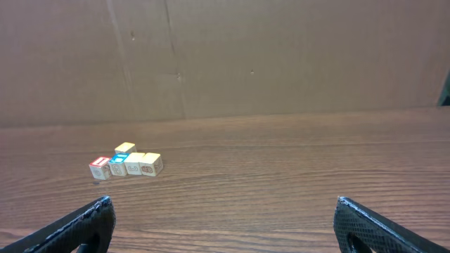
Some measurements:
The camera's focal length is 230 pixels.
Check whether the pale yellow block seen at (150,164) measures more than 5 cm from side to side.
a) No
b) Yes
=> a
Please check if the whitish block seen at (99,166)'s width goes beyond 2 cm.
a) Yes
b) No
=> a
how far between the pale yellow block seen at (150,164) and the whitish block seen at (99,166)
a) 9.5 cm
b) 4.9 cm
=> a
